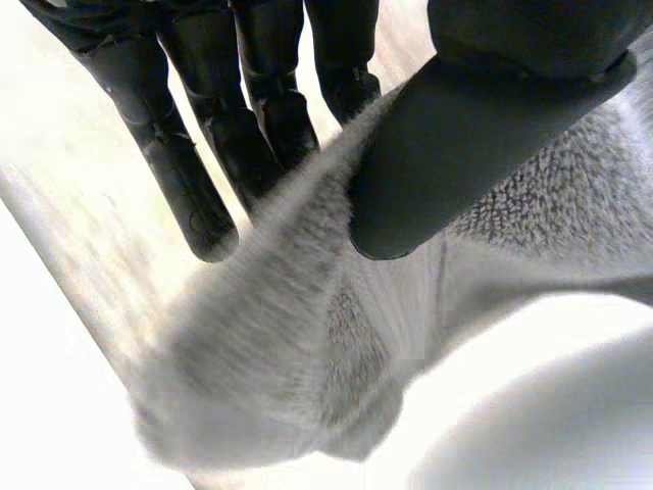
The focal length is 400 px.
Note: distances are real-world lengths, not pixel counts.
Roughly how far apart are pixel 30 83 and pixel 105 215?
206 millimetres

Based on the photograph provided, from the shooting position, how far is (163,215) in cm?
56.7

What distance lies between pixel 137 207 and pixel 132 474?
345 millimetres

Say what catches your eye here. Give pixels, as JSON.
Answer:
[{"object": "grey towel", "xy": [274, 346]}]

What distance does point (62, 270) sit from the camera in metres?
0.562

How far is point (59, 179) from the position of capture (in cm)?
55.6

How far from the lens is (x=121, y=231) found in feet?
1.852

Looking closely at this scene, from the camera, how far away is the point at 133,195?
56.3 cm

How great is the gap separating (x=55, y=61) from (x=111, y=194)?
0.640 ft

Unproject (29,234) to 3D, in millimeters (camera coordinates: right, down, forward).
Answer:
(-419, -20, 557)

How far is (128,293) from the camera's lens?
1.868 ft

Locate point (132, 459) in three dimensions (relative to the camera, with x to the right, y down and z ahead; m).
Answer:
(-0.245, 0.265, 0.498)

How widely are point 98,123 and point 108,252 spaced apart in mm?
182

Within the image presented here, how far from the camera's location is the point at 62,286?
22.13 inches

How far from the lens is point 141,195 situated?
564 mm
